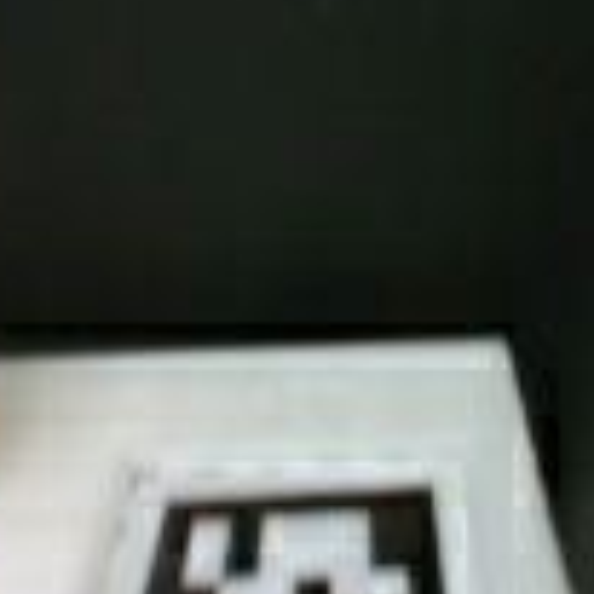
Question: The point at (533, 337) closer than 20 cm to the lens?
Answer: yes

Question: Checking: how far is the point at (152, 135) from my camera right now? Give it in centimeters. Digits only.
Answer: 9.0

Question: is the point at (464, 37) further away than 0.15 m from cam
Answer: no

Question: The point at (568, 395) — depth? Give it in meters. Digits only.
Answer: 0.090

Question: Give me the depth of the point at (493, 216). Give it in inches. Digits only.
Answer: 3.5

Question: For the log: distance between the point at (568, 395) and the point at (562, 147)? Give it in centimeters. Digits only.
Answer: 1.4

